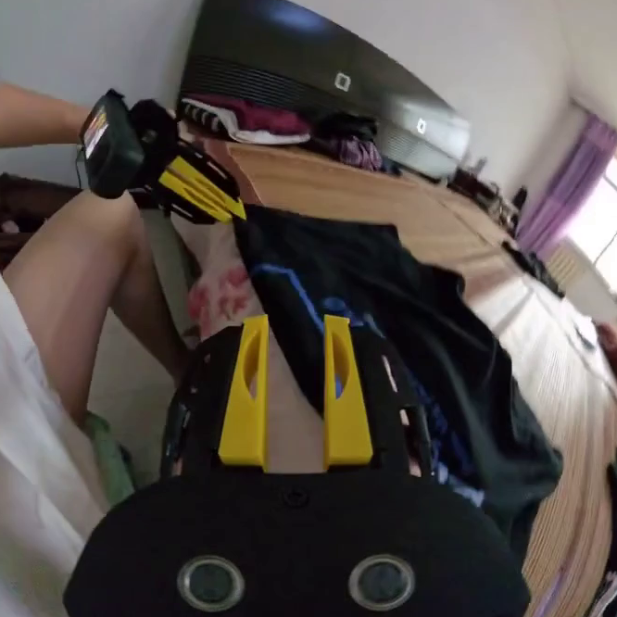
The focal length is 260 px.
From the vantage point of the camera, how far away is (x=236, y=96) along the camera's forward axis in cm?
98.9

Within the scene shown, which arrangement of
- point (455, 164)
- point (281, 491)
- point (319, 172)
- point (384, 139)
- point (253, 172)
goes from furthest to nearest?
point (455, 164)
point (384, 139)
point (319, 172)
point (253, 172)
point (281, 491)

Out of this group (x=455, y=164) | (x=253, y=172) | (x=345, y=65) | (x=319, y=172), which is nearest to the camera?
(x=253, y=172)

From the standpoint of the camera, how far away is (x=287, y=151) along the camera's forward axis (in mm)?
851

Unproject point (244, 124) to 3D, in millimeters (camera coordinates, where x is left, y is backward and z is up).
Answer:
(204, -696, 590)

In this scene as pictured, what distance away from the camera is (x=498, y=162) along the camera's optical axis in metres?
2.610

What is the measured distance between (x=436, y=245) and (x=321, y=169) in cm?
47.8

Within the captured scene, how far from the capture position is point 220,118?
692 mm

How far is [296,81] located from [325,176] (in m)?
0.792

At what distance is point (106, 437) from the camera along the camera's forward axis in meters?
0.347

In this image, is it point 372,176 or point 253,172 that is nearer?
point 253,172

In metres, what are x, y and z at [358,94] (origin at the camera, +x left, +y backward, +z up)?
(-0.329, -1.248, 1.288)

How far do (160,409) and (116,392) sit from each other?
16.9 cm

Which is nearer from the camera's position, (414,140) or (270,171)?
(270,171)

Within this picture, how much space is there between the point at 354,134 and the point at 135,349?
4.394 feet

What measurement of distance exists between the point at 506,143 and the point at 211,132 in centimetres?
365.5

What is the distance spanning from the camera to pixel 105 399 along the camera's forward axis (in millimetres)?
685

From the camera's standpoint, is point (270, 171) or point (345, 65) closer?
point (270, 171)

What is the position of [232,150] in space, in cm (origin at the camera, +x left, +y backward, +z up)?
(22.2, -66.6, 46.6)

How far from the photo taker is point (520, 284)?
3.125ft

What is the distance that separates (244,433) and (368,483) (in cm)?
3.4

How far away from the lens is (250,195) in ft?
1.730

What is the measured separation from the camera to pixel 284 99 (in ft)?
3.626
